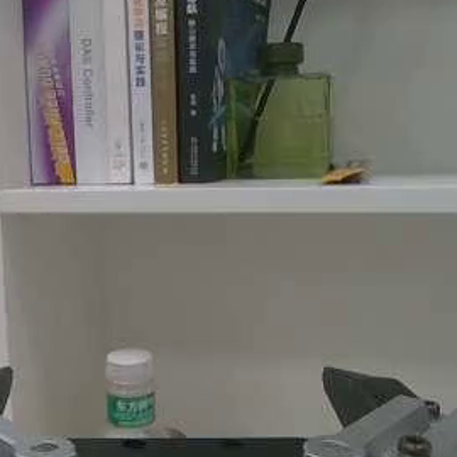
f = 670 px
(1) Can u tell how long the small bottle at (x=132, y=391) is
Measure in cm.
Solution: That's around 6.5 centimeters.
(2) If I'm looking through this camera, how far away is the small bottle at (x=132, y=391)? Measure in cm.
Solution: It's roughly 54.8 centimeters from the lens.
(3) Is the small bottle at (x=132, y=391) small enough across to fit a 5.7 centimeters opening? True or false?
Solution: true
